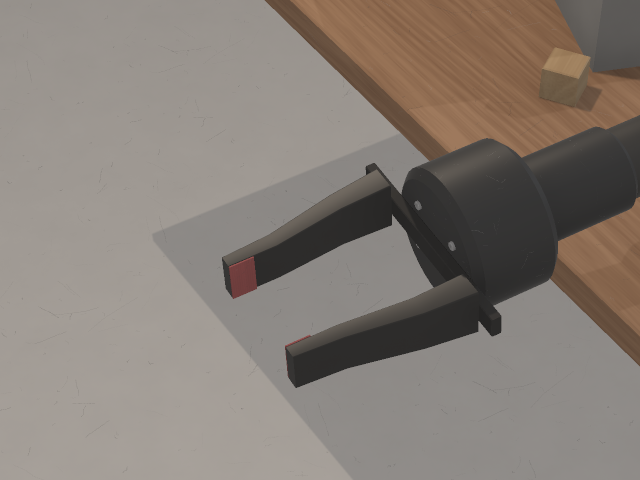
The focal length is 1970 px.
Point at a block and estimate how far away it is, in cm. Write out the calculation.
Pixel: (564, 77)
Endpoints: (557, 101), (571, 52)
Span in pixels = sqrt((571 - 557)^2 + (101 - 52)^2) = 51 px
True span: about 4.0 cm
Distance = focal length * true span / span in pixels = 1970 * 4.0 / 51 = 154.5 cm
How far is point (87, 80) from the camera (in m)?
2.576
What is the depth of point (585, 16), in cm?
159.4
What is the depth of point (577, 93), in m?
1.555
